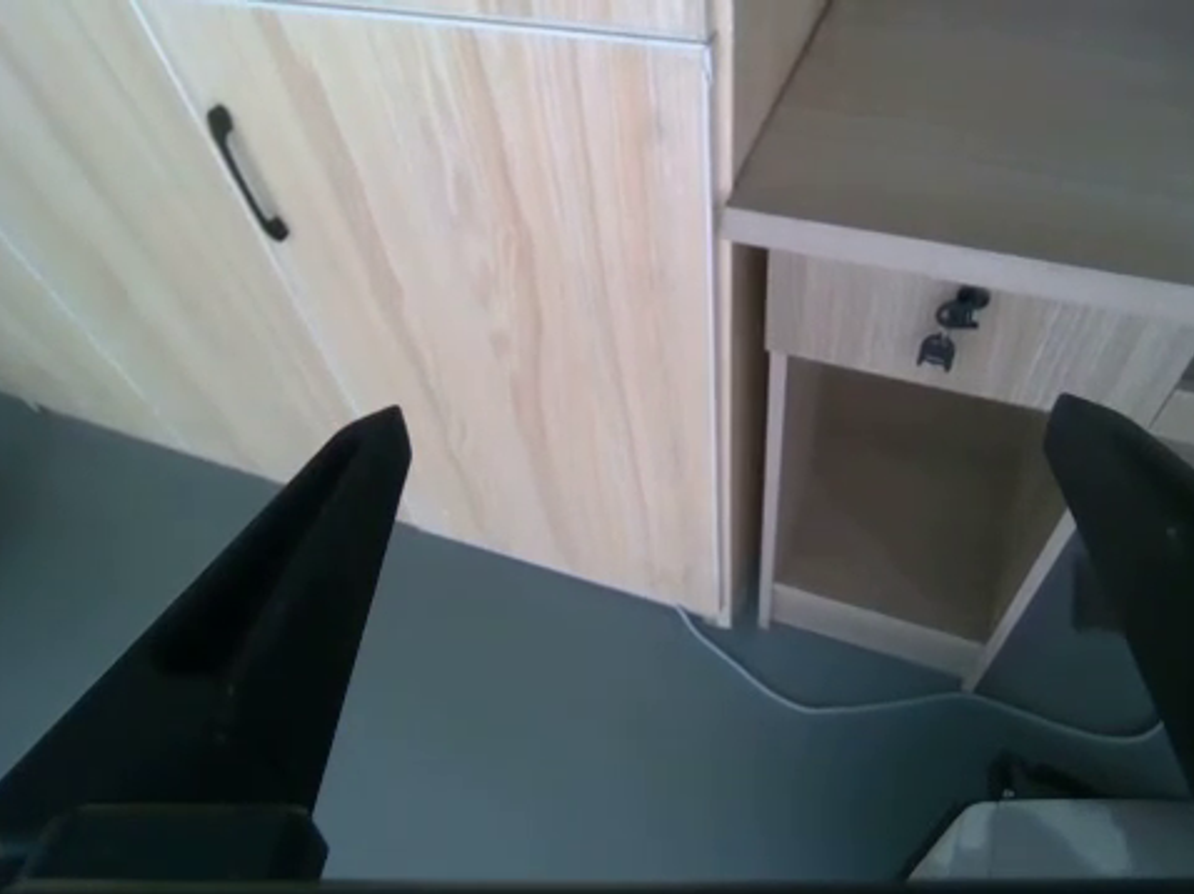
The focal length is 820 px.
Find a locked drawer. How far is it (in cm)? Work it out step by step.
Position in the image: (1015, 348)
Endpoints: (767, 301), (1172, 379)
Size in pixels = √((1172 - 767)² + (379 - 301)²) = 412 px
Physical size ≈ 28.2 cm
Depth = focal length · physical size / size in pixels = 820 · 28.2 / 412 = 56.1 cm
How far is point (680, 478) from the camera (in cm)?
82.3
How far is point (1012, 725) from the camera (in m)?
1.027
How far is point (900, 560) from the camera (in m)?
1.023
